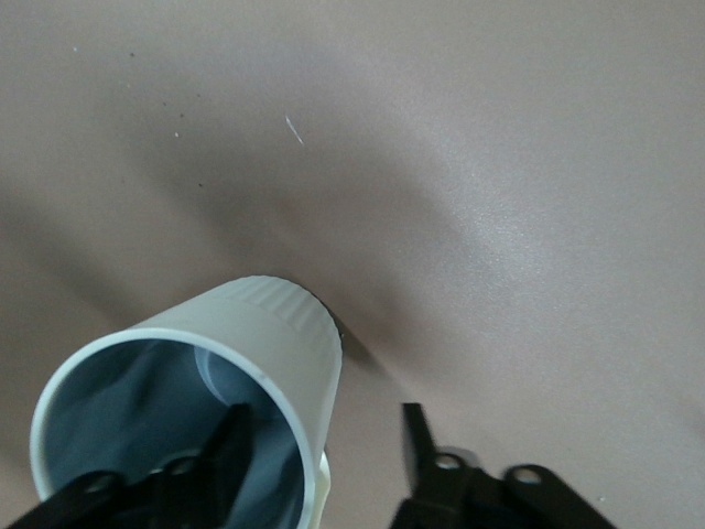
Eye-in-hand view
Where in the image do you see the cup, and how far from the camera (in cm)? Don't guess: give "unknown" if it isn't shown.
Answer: x=277, y=332, 13.5 cm
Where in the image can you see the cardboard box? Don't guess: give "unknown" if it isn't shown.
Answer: unknown
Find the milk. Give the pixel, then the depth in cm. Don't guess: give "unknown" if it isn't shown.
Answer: unknown
